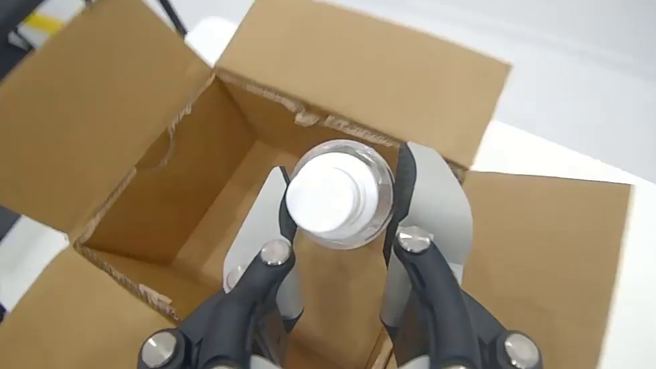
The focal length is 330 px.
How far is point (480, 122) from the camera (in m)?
0.309
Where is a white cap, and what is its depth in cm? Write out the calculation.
Location: (333, 198)
Edge pixels: (314, 234), (353, 155)
Apparent size = √((353 − 314)² + (234 − 155)²) = 88 px
Physical size ≈ 2.7 cm
Depth = focal length × physical size ÷ apparent size = 330 × 2.7 ÷ 88 = 10.1 cm
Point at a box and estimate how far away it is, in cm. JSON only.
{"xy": [145, 151], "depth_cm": 33.6}
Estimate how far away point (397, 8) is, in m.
1.539
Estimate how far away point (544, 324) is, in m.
0.208
